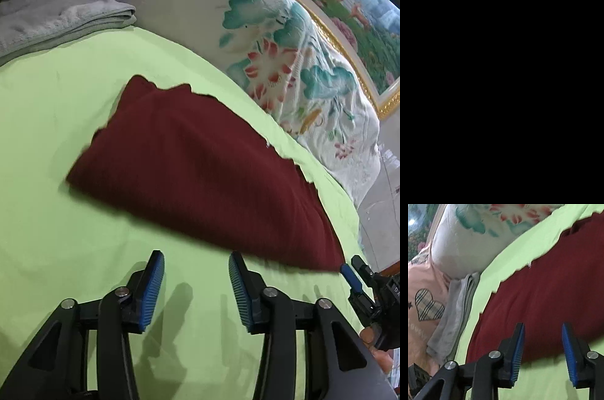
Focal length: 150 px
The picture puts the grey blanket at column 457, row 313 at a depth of 72.3 centimetres.
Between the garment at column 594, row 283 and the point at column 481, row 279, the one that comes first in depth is the garment at column 594, row 283.
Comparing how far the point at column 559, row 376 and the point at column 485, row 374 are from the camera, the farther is the point at column 559, row 376.
